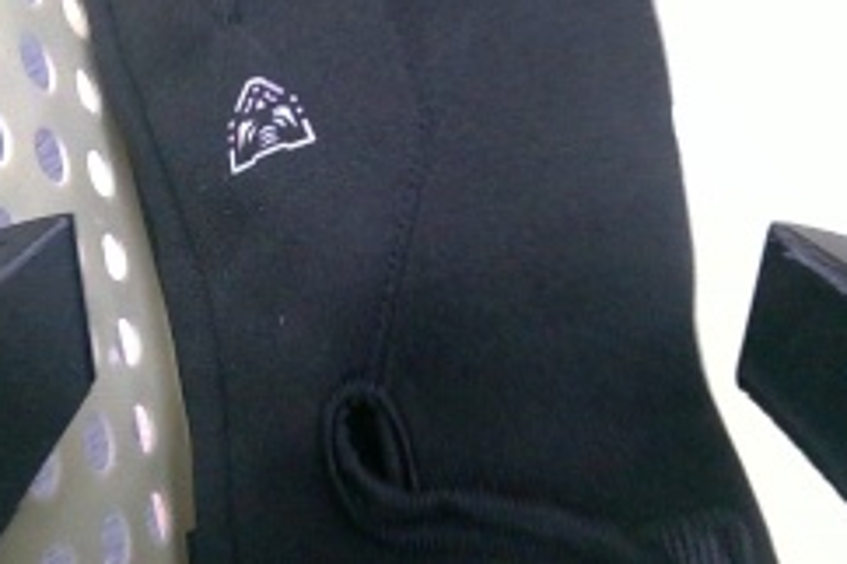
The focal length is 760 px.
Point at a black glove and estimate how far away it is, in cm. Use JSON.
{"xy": [376, 19], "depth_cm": 11.3}
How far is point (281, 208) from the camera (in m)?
0.112
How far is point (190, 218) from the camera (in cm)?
12.0
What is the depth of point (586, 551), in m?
0.102
